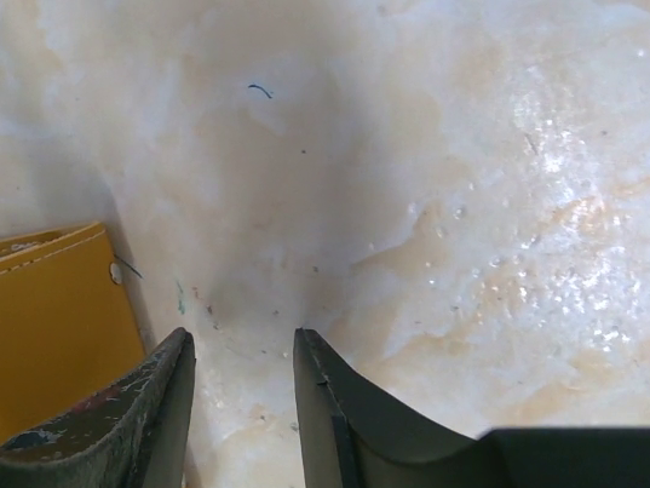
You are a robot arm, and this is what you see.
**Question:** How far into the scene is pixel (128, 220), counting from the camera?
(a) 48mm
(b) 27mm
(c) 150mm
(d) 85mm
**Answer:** c

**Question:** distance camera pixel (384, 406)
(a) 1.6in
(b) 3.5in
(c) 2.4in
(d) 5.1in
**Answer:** b

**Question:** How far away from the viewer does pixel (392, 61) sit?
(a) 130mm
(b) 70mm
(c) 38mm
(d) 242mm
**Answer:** a

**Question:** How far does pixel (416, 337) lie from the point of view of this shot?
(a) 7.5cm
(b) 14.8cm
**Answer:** b

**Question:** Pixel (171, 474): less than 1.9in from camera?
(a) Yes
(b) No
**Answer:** b

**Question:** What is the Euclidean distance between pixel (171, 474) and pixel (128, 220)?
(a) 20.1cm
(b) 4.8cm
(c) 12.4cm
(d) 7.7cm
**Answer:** d

